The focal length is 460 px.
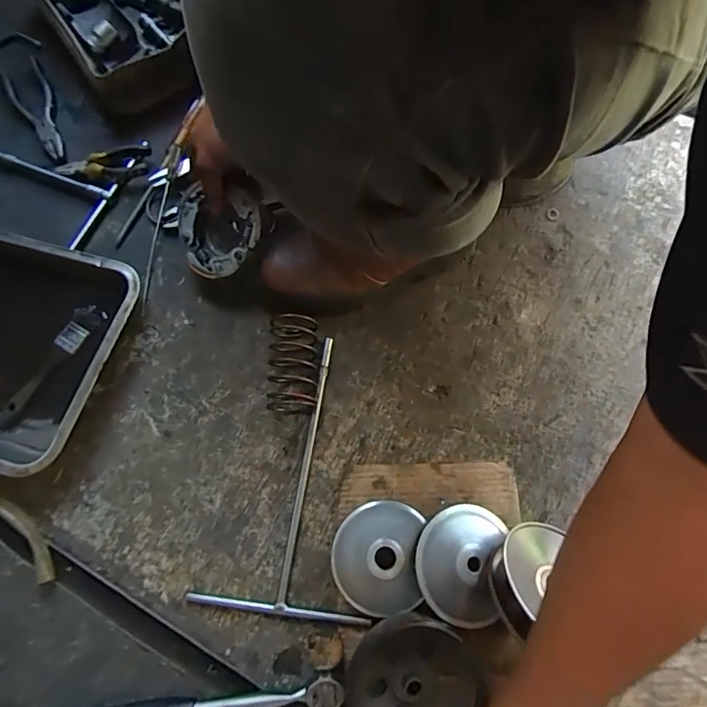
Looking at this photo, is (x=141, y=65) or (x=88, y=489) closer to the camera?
(x=88, y=489)

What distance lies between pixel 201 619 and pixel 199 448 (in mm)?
181

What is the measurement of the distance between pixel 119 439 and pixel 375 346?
1.076 feet

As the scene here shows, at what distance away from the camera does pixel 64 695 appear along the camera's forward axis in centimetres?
50.4

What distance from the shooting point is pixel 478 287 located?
1.983ft

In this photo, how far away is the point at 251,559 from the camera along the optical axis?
521 millimetres

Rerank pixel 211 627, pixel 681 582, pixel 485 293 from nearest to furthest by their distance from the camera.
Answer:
pixel 681 582, pixel 211 627, pixel 485 293

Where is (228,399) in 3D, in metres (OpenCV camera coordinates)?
(-0.152, 0.056, 0.575)

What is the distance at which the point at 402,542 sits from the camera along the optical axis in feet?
1.622

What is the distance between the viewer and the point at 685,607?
232 mm

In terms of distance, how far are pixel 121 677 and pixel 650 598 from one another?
0.514 metres

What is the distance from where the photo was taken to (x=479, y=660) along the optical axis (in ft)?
1.577

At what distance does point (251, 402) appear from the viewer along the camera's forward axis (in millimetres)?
573

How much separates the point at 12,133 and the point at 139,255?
0.323m

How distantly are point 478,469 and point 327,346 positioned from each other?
232mm

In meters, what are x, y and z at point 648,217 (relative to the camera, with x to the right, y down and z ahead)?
(0.413, -0.191, 0.629)

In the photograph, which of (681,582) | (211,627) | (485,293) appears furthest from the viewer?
(485,293)

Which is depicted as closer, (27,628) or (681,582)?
(681,582)

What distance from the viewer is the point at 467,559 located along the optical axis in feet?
1.560

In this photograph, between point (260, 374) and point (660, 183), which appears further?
point (660, 183)

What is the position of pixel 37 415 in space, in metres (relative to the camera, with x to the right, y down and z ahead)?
(-0.380, 0.075, 0.578)

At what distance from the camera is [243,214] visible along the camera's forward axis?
0.548 meters

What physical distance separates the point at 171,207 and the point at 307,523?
0.450 metres
